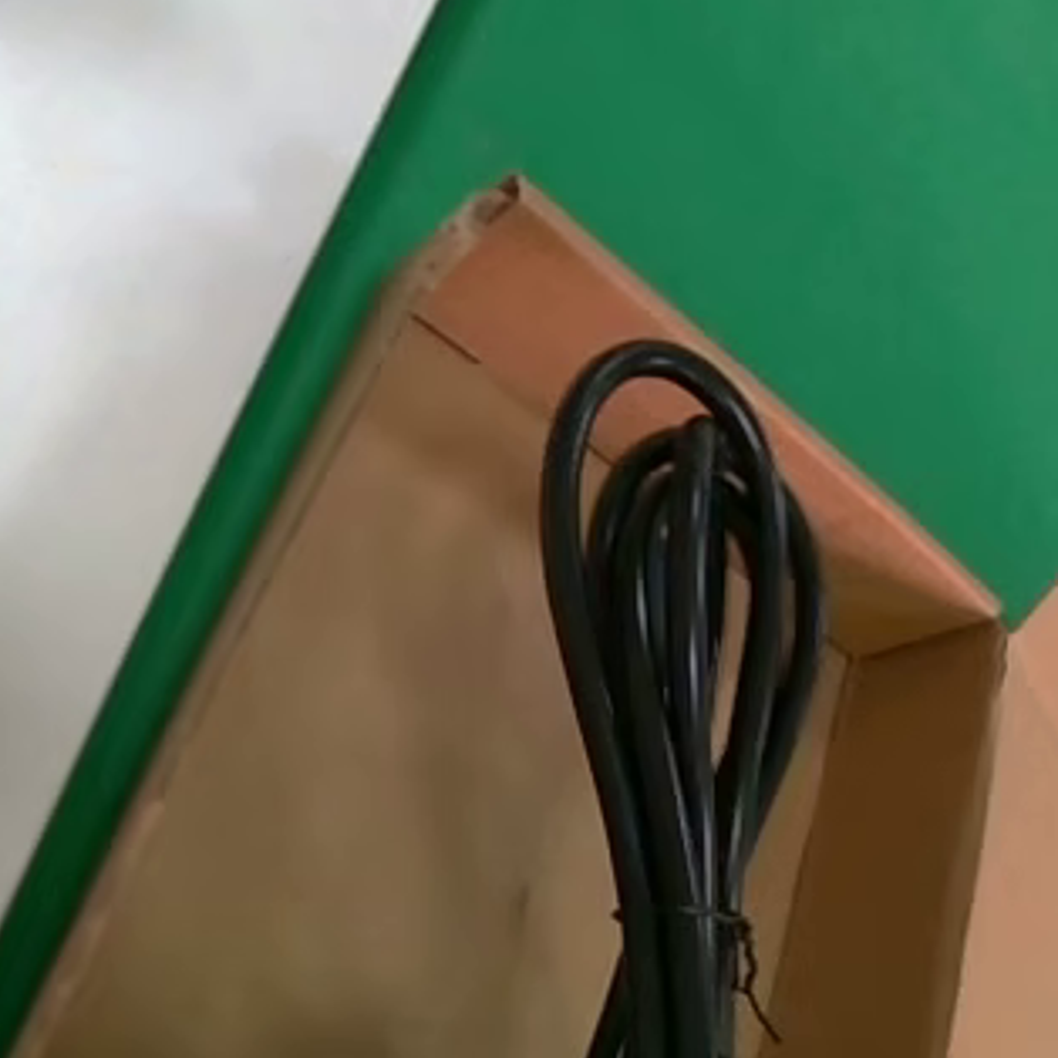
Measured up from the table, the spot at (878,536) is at four centimetres.
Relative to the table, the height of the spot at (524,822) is zero centimetres.
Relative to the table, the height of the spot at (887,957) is three centimetres.
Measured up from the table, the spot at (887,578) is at three centimetres.
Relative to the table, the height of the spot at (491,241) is three centimetres.
